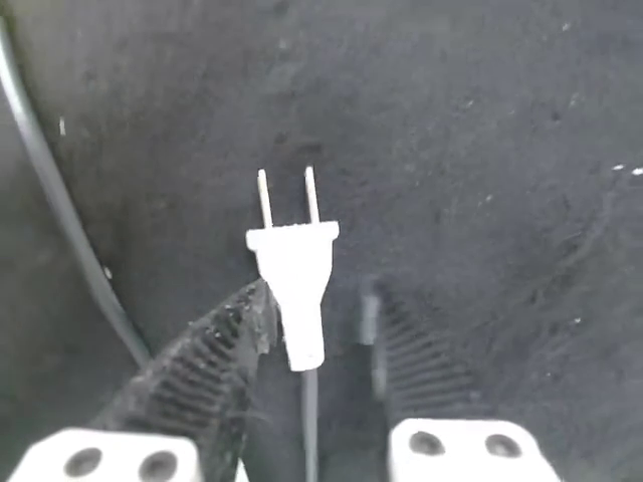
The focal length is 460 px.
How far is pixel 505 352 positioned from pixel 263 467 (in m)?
0.082

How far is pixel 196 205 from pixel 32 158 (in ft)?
0.142

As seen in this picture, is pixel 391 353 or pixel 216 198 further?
pixel 216 198

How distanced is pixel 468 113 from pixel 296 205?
0.053 m

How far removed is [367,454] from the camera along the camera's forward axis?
0.143m

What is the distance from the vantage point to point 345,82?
121 mm

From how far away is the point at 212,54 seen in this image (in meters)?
0.117

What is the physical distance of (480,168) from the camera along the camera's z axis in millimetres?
128

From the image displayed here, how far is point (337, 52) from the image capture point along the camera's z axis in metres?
0.119

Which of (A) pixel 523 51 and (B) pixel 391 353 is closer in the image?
(B) pixel 391 353

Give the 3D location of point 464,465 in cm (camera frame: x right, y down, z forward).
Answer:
(2.3, 3.5, 7.0)

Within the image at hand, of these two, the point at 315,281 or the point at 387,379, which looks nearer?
the point at 387,379

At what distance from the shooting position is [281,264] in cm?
11.7

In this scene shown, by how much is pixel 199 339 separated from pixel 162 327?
37 millimetres

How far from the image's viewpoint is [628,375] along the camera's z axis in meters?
0.144

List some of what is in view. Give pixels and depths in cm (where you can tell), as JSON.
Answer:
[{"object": "black table", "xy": [482, 121], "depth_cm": 12.5}, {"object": "gray cable", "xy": [75, 246]}, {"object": "white two-prong plug", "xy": [293, 263], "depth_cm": 11.7}]

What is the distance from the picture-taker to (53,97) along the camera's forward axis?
11.7 cm

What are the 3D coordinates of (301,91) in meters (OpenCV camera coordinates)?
(-0.004, -0.038, 0.121)
